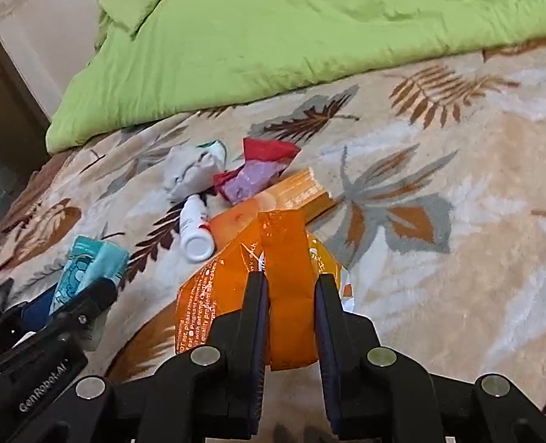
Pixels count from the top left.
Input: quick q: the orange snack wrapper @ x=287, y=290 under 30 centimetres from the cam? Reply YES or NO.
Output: YES
